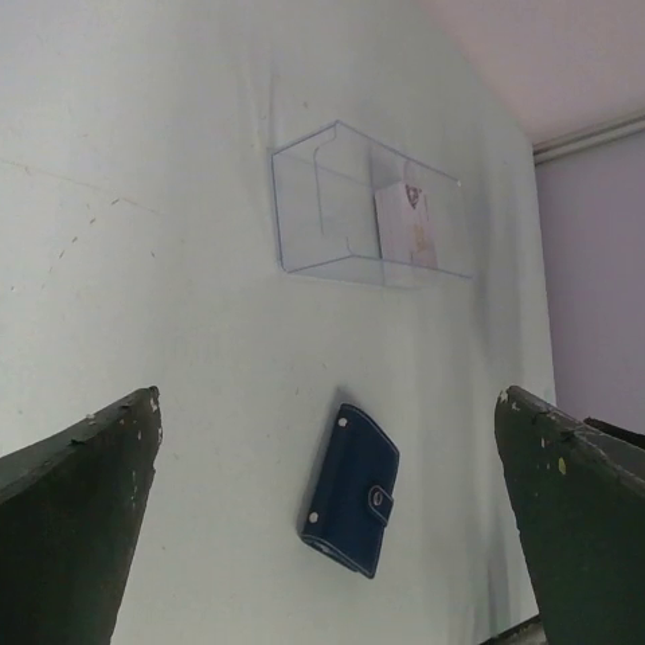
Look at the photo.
The straight-line distance between the gripper tips and the navy card holder at (352, 500) is 28 cm.
